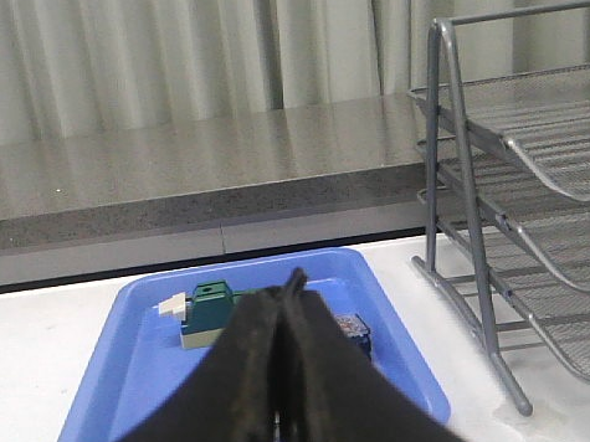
### Depth of the spot at pixel <235, 10> from the viewer?
1.29m

### Need depth of the spot at pixel <25, 85> from the camera.
1.29m

### The spot at pixel <532, 317> vs the spot at pixel <267, 283>: is the first one nearer the camera?
yep

### Which is the more distant of the spot at pixel <297, 216> and the spot at pixel <36, 10>?
the spot at pixel <36, 10>

### What is the true 3D distance from the spot at pixel <267, 283> to the spot at pixel <532, 317>?
0.32m

### please estimate depth for the spot at pixel <521, 46>
1.38m

